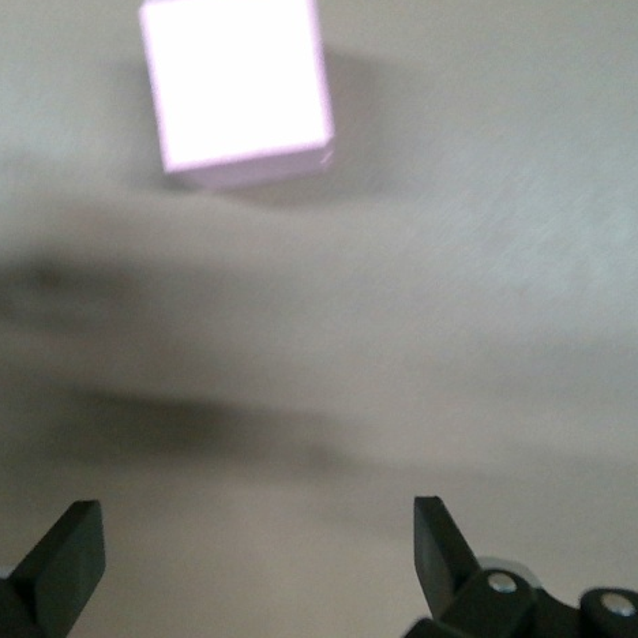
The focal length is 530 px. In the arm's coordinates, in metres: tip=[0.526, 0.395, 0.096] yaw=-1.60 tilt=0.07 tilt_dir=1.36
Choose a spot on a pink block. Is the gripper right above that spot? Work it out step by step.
Pink block: pixel (235, 59)
Going straight down, the gripper lands at: (285, 413)
Offset right in the picture ≈ -0.010 m
Offset up in the picture ≈ 0.147 m
Picture right, in the arm's axes = (cos(yaw), sin(yaw)) = (cos(-1.60), sin(-1.60)) = (-0.029, -1.000)
Picture up, in the arm's axes = (-sin(yaw), cos(yaw)) = (1.000, -0.029)
Move = offset right × picture right + offset up × picture up = -0.010 × (-0.029, -1.000) + 0.147 × (1.000, -0.029) = (0.147, 0.006) m
New position = tip + move = (0.526, 0.395) + (0.147, 0.006) = (0.673, 0.401) m
Distance to move = √(0.147² + 0.006²) = 0.147 m
Lined up (within 0.02 m)? 0.147 ≥ 0.02, so no
